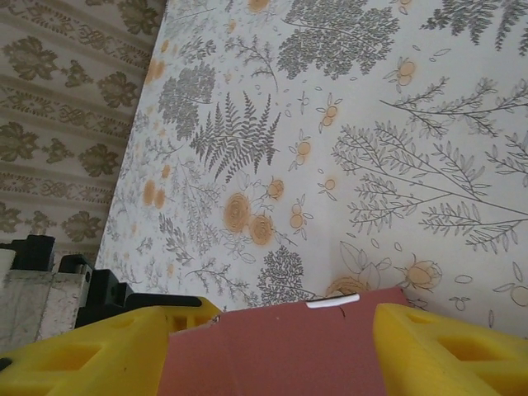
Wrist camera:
In the left-right direction, the paper box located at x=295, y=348 is displaced from the claw by 11 millimetres right.
According to the wrist camera, the paper box sits relative to the claw's center line at 38 millimetres down.
Along the gripper's pointing direction, the paper box lies ahead of the fingertips by 21 millimetres.
